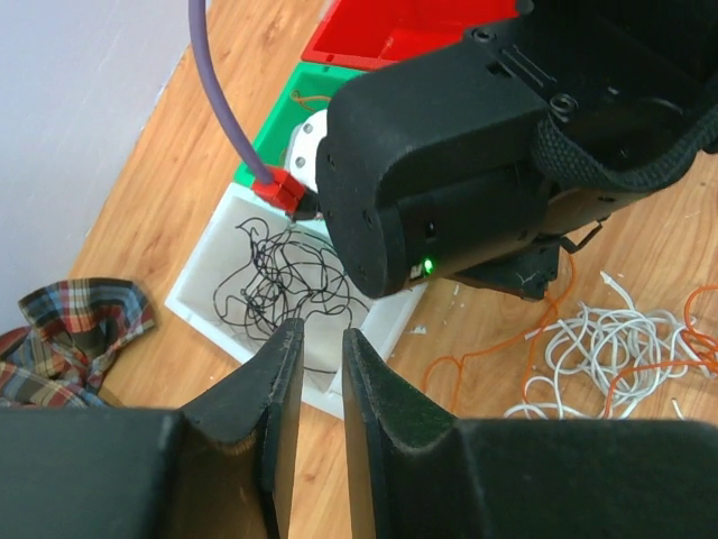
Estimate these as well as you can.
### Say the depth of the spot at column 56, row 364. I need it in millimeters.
approximately 530 mm

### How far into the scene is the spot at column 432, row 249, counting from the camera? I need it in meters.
approximately 0.151 m

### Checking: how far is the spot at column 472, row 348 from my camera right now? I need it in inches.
approximately 14.1 in

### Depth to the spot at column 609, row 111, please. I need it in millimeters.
approximately 136 mm

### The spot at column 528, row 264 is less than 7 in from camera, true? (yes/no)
no

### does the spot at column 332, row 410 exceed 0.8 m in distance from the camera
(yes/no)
no

